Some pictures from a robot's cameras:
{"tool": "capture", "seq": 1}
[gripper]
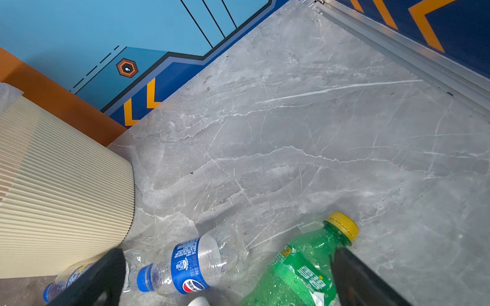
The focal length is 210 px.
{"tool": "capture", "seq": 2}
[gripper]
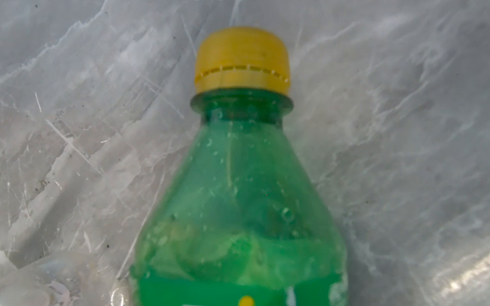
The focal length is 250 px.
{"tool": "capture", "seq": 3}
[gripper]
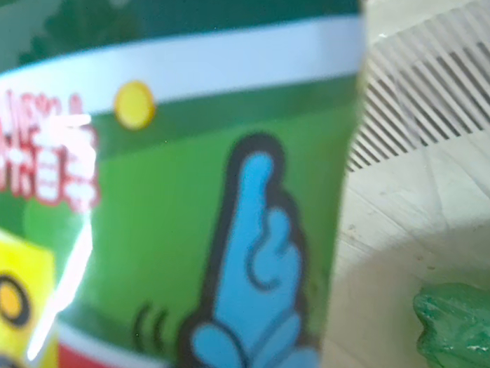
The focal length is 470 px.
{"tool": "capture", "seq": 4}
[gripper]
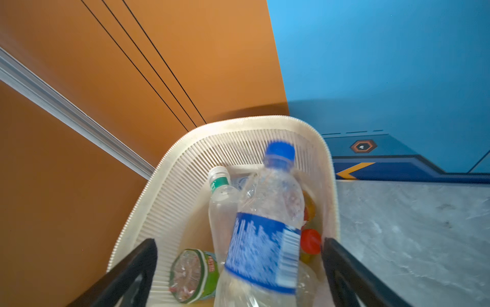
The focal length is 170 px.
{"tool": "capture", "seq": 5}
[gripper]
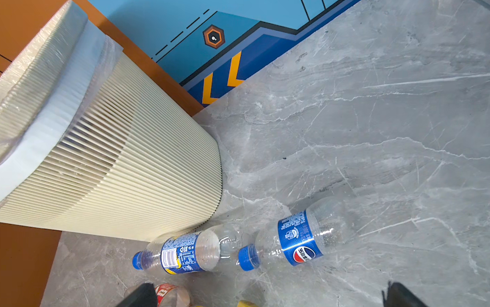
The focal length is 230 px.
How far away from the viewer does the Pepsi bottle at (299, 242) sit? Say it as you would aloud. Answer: two hundred sixty-eight millimetres
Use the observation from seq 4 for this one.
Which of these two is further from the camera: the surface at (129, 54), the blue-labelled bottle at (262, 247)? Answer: the surface at (129, 54)
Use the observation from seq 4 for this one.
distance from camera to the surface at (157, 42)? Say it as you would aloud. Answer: two hundred ninety-five millimetres
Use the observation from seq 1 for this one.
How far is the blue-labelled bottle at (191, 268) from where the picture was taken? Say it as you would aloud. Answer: two hundred fifty-seven millimetres
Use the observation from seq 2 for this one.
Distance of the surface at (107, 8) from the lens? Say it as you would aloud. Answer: one hundred thirty-three millimetres
